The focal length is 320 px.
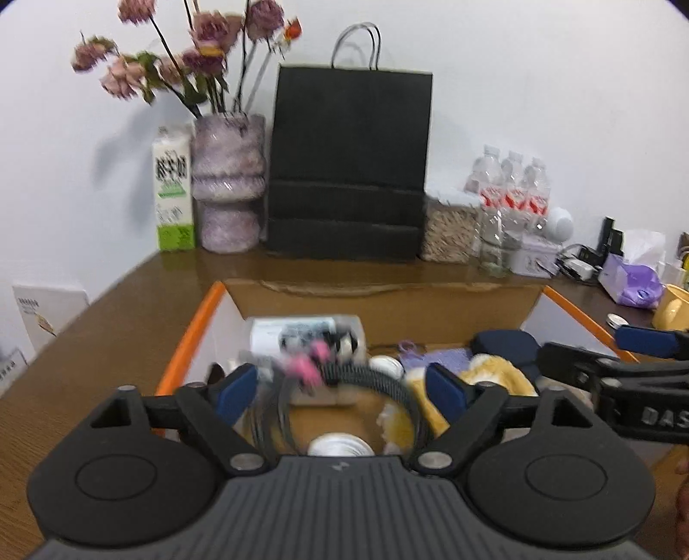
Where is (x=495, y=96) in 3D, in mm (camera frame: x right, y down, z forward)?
(318, -397, 524)

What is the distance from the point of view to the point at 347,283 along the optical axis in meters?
0.46

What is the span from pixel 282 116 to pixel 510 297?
1.381 feet

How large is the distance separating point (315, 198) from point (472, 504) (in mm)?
504

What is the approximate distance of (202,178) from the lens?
483 millimetres

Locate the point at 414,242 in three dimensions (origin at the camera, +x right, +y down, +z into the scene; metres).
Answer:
(0.122, -0.078, 0.533)

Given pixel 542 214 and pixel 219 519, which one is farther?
pixel 542 214

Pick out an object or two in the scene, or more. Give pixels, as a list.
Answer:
- coiled cable (345, 379)

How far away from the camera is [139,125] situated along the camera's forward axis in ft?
1.75

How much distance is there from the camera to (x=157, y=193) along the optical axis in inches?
19.65

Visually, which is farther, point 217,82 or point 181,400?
point 217,82

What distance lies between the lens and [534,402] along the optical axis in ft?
0.27

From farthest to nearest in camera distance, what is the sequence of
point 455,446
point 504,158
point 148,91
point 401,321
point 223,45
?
point 504,158 > point 148,91 > point 223,45 > point 401,321 > point 455,446

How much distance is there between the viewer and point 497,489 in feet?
0.15

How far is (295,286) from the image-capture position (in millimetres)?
276

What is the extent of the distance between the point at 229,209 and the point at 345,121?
242mm

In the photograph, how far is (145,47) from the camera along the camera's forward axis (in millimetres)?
453

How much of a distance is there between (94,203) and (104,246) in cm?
11.5
